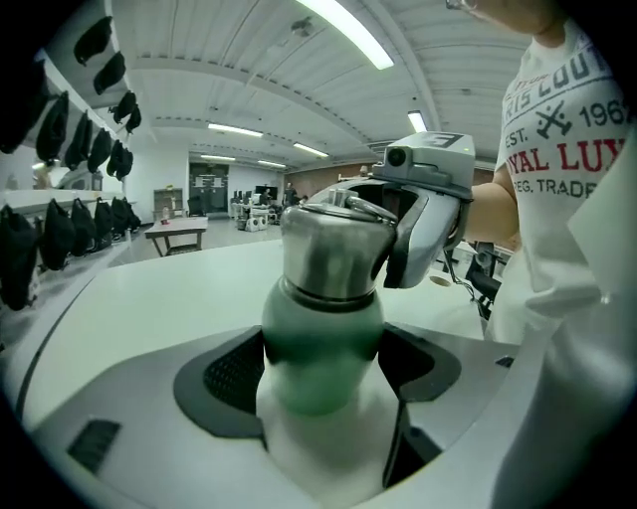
In this picture, how far from the camera is the steel lid seen at (334,248)? Tell me briefly. -> Maybe 62 mm.
In this picture, how far from the camera is the pale green bottle seen at (319,348)? Tell me briefly. -> Maybe 74 mm.
In this picture, how far from the camera is the spot at (337,348)? Tell me briefly. -> Maybe 74 mm.
In this picture, how far from the camera is the spot at (188,287)? Tell me briefly. -> Maybe 209 mm.
In this picture, how far from the camera is the spot at (392,330)? Tell me briefly. -> Maybe 87 mm.
